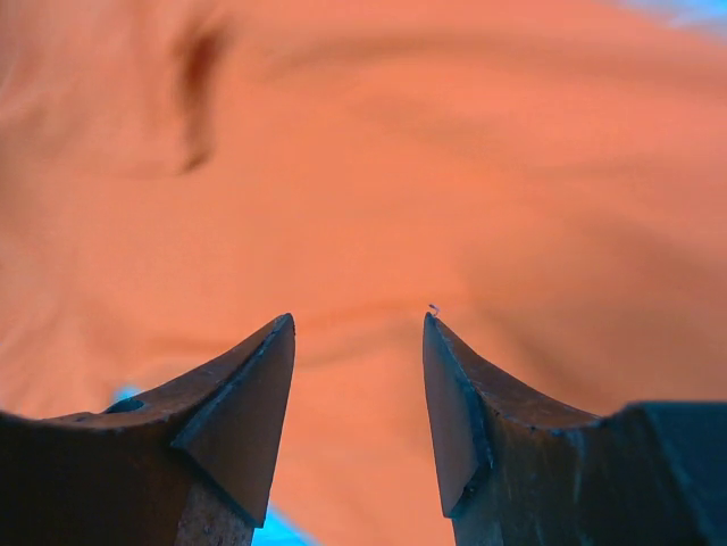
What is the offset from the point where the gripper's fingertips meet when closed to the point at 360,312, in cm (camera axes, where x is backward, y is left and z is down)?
(-9.6, 0.1, 0.4)

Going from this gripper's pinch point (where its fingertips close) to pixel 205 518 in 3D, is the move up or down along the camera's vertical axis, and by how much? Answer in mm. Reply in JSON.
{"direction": "down", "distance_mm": 23}

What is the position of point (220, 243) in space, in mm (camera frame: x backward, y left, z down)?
(-268, 91, -16)

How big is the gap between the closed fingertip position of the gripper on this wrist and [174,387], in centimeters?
7.0

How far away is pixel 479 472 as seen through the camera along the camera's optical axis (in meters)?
0.069

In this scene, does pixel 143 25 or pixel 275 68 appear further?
pixel 143 25

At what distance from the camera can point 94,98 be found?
11.23 inches

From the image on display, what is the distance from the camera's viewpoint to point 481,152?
0.215 m

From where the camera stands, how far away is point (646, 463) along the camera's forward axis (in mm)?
33

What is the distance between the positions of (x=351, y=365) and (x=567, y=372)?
4.41 inches

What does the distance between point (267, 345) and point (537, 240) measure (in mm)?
148

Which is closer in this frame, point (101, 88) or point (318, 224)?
point (318, 224)

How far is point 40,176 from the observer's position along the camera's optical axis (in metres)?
0.310

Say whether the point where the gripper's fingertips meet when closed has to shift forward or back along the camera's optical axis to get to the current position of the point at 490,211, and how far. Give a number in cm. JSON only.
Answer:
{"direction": "forward", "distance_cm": 6.8}

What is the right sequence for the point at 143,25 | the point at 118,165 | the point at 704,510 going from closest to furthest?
the point at 704,510 < the point at 143,25 < the point at 118,165

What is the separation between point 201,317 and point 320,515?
14.4cm

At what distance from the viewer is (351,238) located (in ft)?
0.791

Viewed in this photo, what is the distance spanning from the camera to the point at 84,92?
0.287m

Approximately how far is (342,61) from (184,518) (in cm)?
21.8

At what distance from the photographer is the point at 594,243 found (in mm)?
205

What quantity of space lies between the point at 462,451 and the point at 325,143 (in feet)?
0.627

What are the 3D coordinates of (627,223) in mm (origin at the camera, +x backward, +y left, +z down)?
(-200, -115, -21)

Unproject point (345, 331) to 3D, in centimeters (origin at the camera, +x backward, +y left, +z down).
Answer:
(-24.9, 1.5, 3.4)

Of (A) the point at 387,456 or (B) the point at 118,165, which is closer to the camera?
(A) the point at 387,456

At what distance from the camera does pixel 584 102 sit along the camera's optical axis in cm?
19.8

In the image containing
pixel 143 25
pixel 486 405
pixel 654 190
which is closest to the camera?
pixel 486 405

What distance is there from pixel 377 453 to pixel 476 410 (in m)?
0.196
